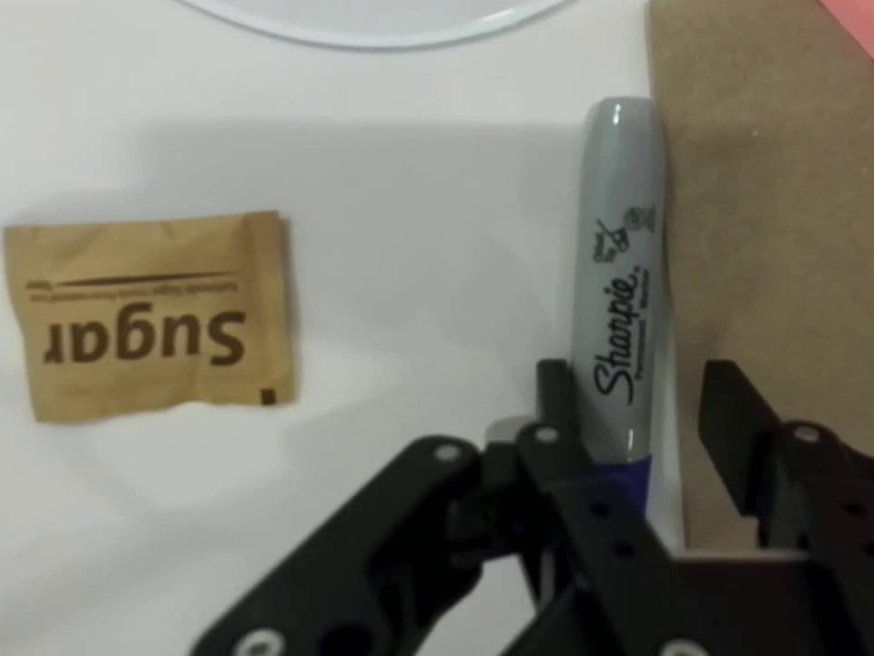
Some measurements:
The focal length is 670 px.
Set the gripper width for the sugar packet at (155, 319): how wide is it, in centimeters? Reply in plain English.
To grasp the sugar packet at (155, 319), the gripper must open about 4.6 centimeters.

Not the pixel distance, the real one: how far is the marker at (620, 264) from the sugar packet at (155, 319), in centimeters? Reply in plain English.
The estimated distance from the sugar packet at (155, 319) to the marker at (620, 264) is 11.2 centimeters.

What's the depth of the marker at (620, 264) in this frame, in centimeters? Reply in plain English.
The distance from the camera to the marker at (620, 264) is 15.7 centimeters.

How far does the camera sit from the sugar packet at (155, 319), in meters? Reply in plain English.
The sugar packet at (155, 319) has a depth from the camera of 0.161 meters.

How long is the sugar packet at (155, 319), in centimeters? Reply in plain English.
Physically, the sugar packet at (155, 319) is about 6.5 centimeters in length.

